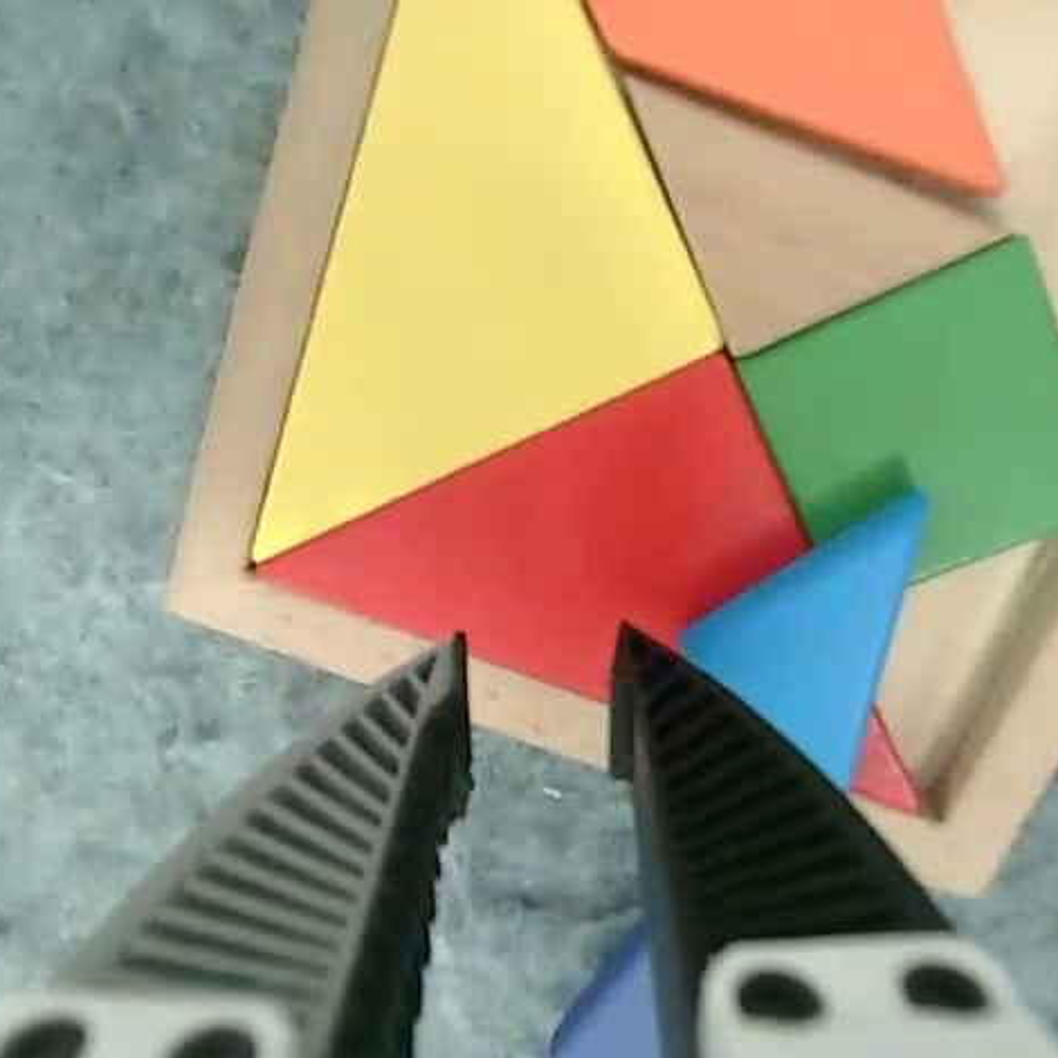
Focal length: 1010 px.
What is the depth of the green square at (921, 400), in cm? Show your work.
Physical size ≈ 3.5 cm
Opposite edges: (880, 297), (984, 556)
Apparent size = √((984 − 880)² + (556 − 297)²) = 279 px
Depth = focal length × physical size / apparent size = 1010 × 3.5 / 279 = 12.7 cm
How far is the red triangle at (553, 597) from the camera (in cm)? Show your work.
Physical size ≈ 3.5 cm
Opposite edges: (490, 460), (599, 696)
Apparent size = √((599 − 490)² + (696 − 460)²) = 260 px
Depth = focal length × physical size / apparent size = 1010 × 3.5 / 260 = 13.6 cm
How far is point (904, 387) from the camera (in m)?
0.122
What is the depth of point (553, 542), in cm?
13.2
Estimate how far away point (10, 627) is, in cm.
15.5
